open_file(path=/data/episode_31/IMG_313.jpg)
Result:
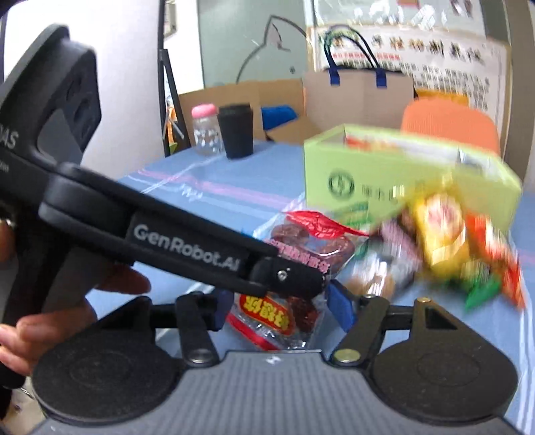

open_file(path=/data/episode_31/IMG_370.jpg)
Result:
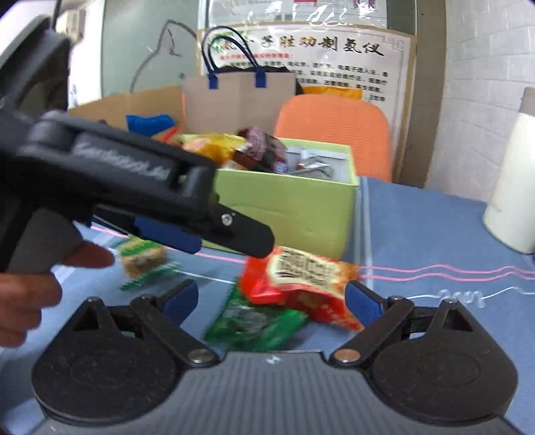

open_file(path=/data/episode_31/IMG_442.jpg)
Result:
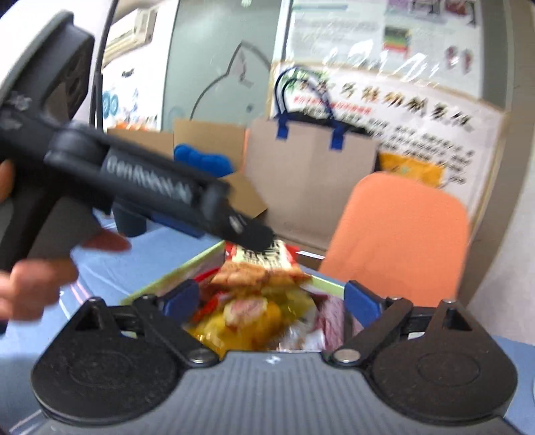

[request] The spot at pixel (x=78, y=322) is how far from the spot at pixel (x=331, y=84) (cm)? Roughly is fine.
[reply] About 104 centimetres, straight-line.
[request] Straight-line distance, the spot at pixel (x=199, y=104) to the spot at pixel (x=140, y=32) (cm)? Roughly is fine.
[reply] About 93 centimetres apart.
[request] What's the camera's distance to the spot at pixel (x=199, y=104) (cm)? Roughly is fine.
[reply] The spot at pixel (x=199, y=104) sits about 129 centimetres away.
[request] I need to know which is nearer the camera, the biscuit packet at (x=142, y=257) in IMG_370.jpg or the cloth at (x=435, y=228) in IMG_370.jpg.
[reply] The nearer one is the biscuit packet.
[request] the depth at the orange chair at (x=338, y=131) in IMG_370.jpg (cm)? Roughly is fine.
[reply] I'd estimate 69 centimetres.
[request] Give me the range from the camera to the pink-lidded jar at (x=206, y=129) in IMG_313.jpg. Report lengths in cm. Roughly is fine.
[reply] Approximately 60 centimetres.
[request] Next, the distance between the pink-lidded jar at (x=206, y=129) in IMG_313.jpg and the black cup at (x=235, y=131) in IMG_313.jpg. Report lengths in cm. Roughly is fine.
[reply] Best guess: 11 centimetres.
